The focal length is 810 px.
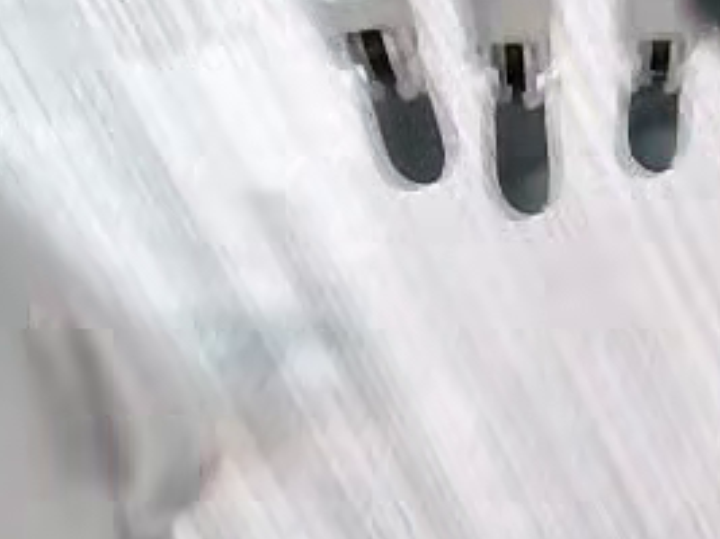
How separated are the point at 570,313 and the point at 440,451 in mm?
150

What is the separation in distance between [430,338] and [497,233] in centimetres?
9.9

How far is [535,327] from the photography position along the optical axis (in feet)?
2.045

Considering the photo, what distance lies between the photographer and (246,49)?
599 mm

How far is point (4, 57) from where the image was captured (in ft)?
1.825

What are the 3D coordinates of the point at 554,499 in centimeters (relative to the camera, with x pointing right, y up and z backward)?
(14.7, -17.9, -60.7)

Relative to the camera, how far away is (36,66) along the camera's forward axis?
0.561 metres

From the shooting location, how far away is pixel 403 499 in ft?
1.913

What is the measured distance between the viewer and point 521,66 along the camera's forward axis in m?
0.146

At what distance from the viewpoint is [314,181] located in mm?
599

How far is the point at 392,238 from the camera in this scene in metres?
0.607

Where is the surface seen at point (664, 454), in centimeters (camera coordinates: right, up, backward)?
(24.9, -15.4, -63.3)

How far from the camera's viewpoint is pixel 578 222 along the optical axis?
64.6 centimetres

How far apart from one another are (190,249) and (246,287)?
1.63 inches

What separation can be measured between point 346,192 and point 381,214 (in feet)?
0.094

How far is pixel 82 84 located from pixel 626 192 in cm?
39.9

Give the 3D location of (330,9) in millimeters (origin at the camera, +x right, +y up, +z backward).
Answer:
(-3, 37, -122)

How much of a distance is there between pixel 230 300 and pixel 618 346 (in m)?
0.300
